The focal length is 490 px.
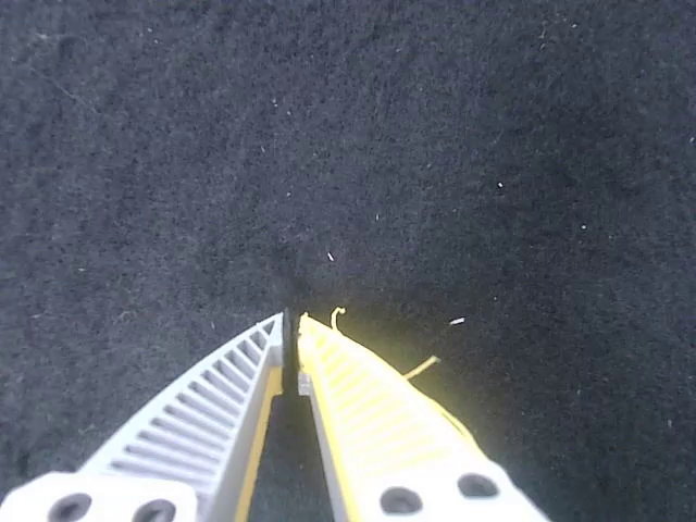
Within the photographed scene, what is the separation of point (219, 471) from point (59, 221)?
3.33 inches

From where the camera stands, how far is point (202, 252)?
13.1 cm

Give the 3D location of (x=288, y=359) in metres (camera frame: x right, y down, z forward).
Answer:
(-0.012, 0.028, 0.129)

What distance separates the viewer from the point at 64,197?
0.13m

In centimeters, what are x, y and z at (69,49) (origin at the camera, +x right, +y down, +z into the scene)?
(-7.0, -5.4, 13.1)

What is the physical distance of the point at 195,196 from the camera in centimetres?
13.2

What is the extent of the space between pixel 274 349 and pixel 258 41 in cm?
8.3

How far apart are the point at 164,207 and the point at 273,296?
0.04 metres

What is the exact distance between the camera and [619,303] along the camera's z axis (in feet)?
0.46

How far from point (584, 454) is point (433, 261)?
0.220 ft

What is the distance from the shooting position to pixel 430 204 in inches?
5.38

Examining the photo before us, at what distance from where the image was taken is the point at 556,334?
13.7 centimetres

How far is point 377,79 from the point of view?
0.451 ft

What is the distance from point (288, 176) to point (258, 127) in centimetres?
1.6

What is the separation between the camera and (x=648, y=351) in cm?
13.9

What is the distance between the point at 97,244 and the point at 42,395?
41 millimetres

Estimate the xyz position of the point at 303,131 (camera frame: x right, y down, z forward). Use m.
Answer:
(-0.009, -0.033, 0.135)

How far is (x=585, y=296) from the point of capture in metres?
0.14
